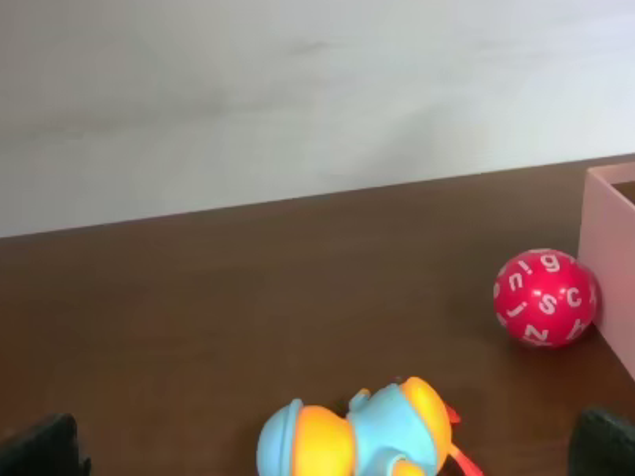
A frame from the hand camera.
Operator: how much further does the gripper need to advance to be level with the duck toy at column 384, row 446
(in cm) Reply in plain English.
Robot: Ignoring sideways offset, the duck toy at column 384, row 446 is ahead of the fingertips along the gripper's axis by 11.2 cm.
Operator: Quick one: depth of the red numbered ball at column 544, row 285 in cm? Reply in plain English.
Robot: The camera's distance to the red numbered ball at column 544, row 285 comes out to 31.9 cm.
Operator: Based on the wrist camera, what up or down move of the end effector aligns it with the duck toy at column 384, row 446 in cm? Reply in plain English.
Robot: The TCP, moving up or down in the tool frame to center on the duck toy at column 384, row 446, needs to go 12.0 cm down.
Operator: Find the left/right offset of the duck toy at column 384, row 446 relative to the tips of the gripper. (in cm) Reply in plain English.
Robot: Laterally, the duck toy at column 384, row 446 lies away from the gripper tips by 2.6 cm to the right.
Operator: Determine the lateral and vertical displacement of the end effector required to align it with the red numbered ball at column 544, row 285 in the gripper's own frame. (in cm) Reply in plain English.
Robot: Aligning the claw with the red numbered ball at column 544, row 285 in the end effector's frame takes 13.3 cm to the right and 8.4 cm down.
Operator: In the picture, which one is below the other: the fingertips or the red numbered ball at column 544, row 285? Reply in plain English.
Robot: The fingertips appear below the red numbered ball at column 544, row 285 in the picture.
